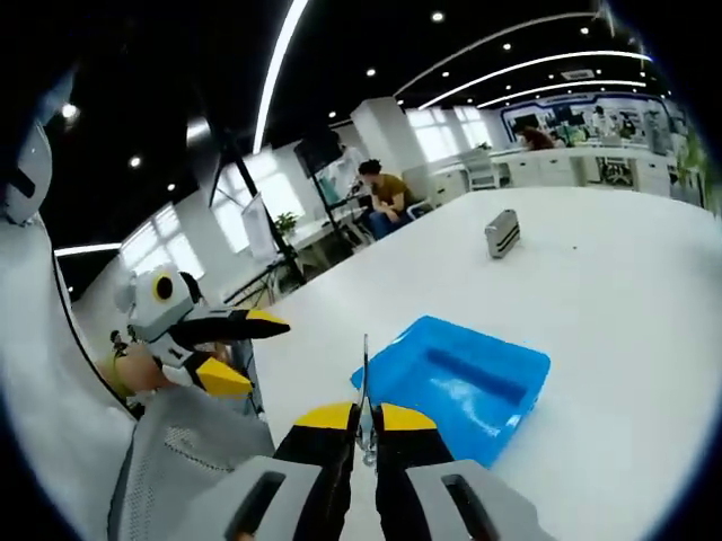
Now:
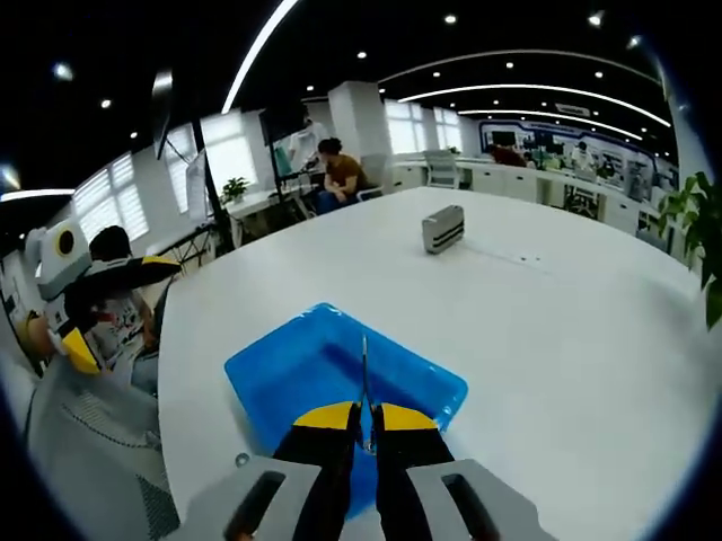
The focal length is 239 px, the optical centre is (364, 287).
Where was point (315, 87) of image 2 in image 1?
[337, 112]
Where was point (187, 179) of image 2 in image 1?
[245, 221]
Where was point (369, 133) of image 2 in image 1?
[401, 147]
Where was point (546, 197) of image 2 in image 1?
[582, 174]
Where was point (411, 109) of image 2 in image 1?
[433, 114]
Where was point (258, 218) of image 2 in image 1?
[314, 248]
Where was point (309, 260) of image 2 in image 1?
[388, 282]
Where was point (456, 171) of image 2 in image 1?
[493, 168]
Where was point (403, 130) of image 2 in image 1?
[431, 136]
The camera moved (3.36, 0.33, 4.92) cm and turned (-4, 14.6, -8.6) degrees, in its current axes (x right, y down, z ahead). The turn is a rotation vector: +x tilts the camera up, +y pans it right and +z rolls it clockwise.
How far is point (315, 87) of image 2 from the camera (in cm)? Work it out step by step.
Same point in image 1: (337, 112)
Lens distortion: too large to triangulate
Estimated depth ≈ 299.8 cm
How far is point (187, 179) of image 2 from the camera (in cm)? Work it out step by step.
Same point in image 1: (245, 221)
Lens distortion: too large to triangulate
Estimated depth ≈ 69.8 cm
